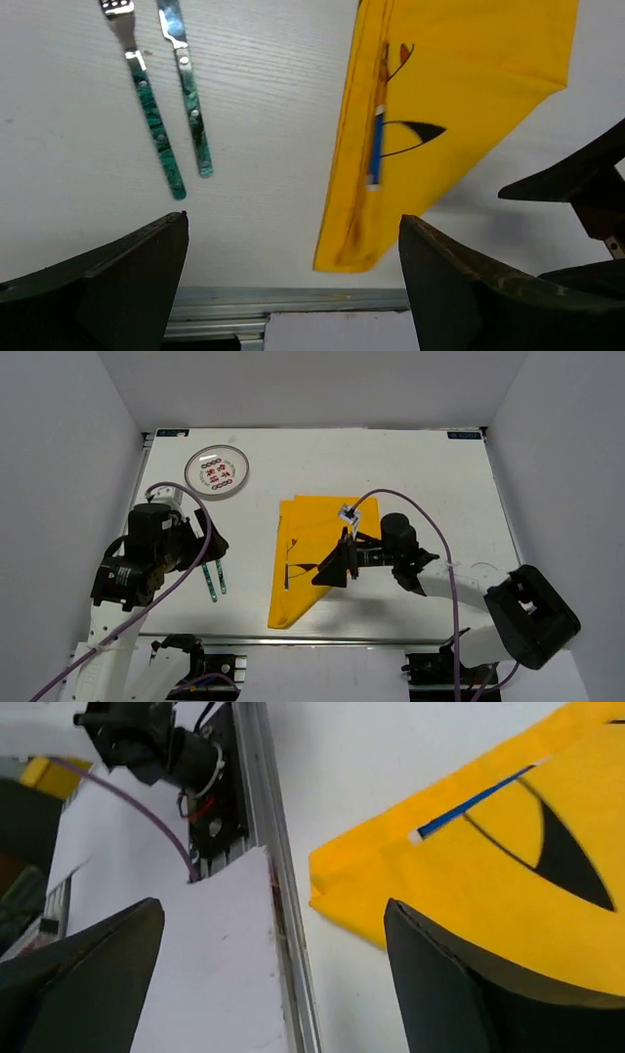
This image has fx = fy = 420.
Measure the gap from the fingertips to the rail near x=286, y=922. In m, please. Answer: 0.194 m
